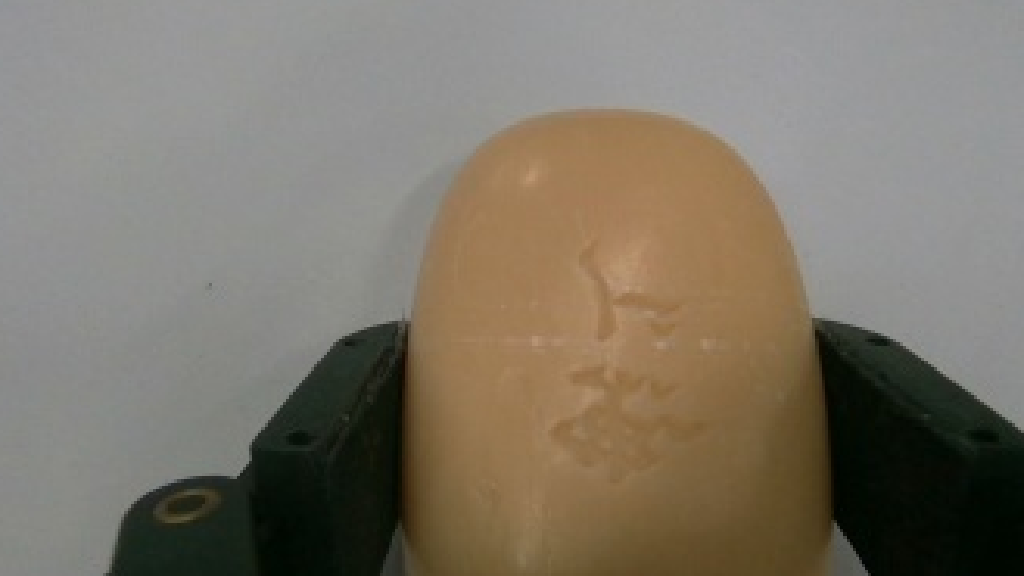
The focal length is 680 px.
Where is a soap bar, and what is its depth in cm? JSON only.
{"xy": [617, 477], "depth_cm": 6.9}
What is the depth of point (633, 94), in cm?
13.0
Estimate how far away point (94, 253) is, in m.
0.117
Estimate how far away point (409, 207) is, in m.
0.121
